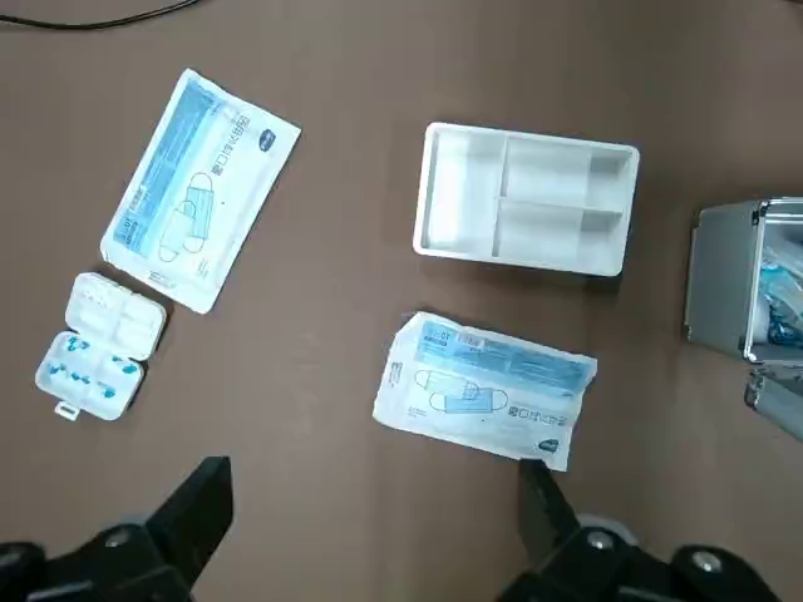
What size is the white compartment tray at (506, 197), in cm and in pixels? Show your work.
Physical size ≈ 23.7 cm
Opposite edges: (419, 187), (630, 212)
Apparent size = √((630 - 419)² + (212 - 187)²) = 212 px
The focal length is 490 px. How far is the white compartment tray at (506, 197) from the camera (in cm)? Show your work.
Depth = focal length × physical size / apparent size = 490 × 23.7 / 212 = 54.8 cm
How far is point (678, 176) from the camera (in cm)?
56.4
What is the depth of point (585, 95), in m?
0.56
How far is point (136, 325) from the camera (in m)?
0.57
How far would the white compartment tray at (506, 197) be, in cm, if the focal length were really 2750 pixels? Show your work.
Depth = focal length × physical size / apparent size = 2750 × 23.7 / 212 = 307.4 cm
